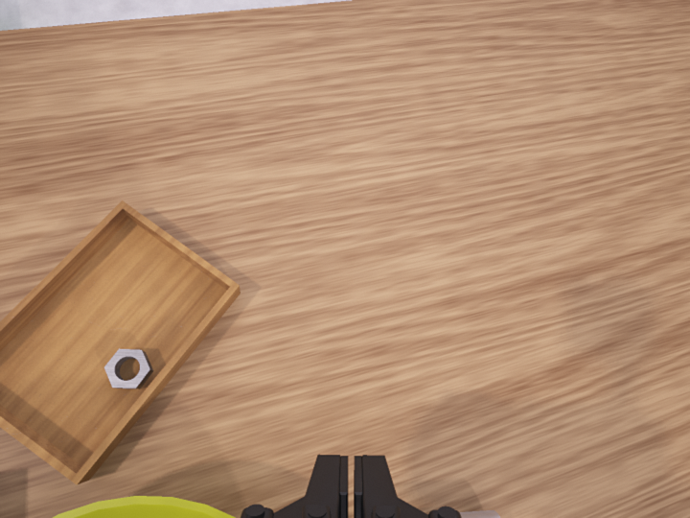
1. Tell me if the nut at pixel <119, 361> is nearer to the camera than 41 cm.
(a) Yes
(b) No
a
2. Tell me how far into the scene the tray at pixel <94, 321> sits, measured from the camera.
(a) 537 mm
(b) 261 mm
b
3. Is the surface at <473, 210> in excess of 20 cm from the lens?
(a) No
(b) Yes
b
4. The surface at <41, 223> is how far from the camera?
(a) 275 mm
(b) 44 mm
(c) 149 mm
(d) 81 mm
a
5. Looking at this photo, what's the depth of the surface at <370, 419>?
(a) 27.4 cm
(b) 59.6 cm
a
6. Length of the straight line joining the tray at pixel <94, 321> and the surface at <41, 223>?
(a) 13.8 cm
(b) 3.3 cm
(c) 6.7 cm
c
